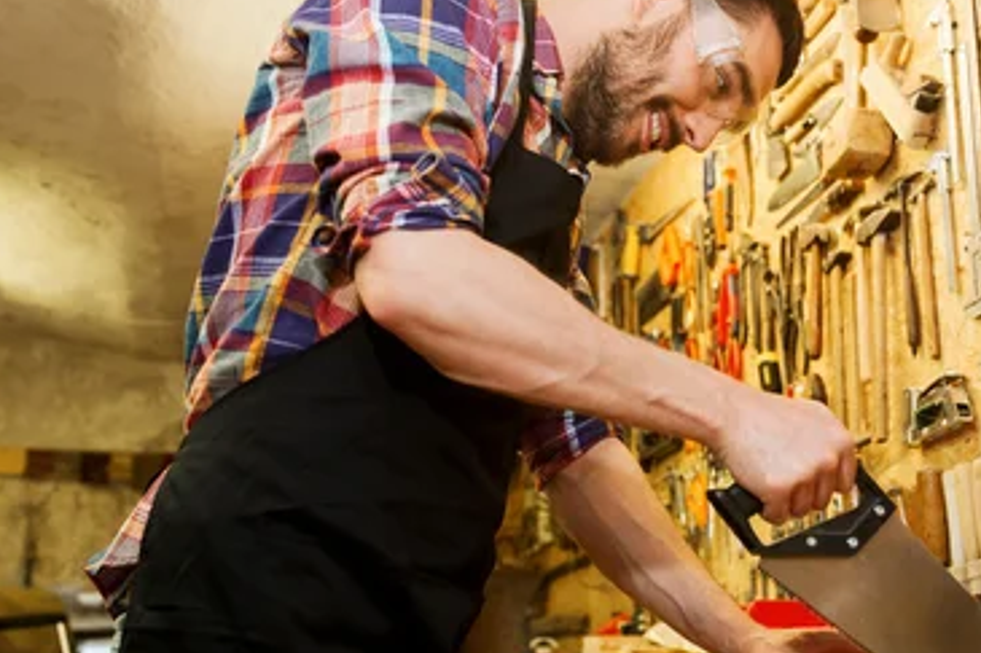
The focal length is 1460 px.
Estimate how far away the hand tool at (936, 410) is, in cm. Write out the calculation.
Opposite edges: (940, 374), (940, 441)
Real size parallel to the image plane ≈ 14.7 cm
Size in pixels = 441 - 374 = 67 px
Distance from the camera = focal length × real size / size in pixels = 1460 × 14.7 / 67 = 320.3 cm
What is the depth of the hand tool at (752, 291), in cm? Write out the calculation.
Opposite edges: (753, 242), (753, 350)
Real size parallel to the image plane ≈ 32.5 cm
Size in pixels = 350 - 242 = 108 px
Distance from the camera = focal length × real size / size in pixels = 1460 × 32.5 / 108 = 439.4 cm
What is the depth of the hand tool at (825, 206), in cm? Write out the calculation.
Opposite edges: (777, 223), (860, 192)
Real size parallel to the image plane ≈ 23.4 cm
Size in pixels = √((860 - 777)² + (223 - 192)²) = 89 px
Distance from the camera = focal length × real size / size in pixels = 1460 × 23.4 / 89 = 383.9 cm
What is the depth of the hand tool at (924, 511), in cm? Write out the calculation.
Opposite edges: (935, 469), (946, 564)
Real size parallel to the image plane ≈ 21.2 cm
Size in pixels = √((946 - 935)² + (564 - 469)²) = 96 px
Distance from the camera = focal length × real size / size in pixels = 1460 × 21.2 / 96 = 322.4 cm
